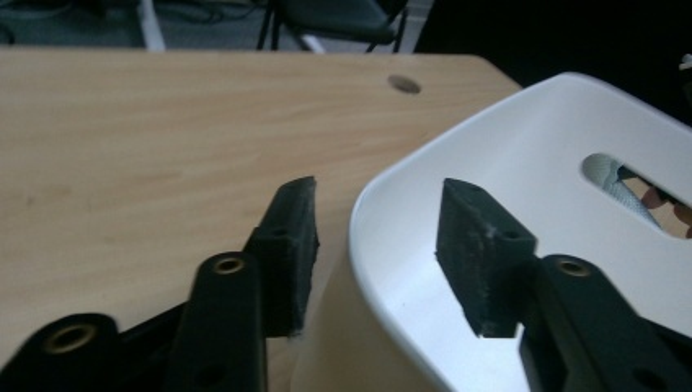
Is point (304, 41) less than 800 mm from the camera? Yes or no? no
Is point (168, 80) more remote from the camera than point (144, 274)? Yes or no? yes
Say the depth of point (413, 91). 493 mm
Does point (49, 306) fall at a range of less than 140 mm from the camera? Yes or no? no
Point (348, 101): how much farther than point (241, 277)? 358 mm
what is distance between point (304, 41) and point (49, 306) 1749 mm
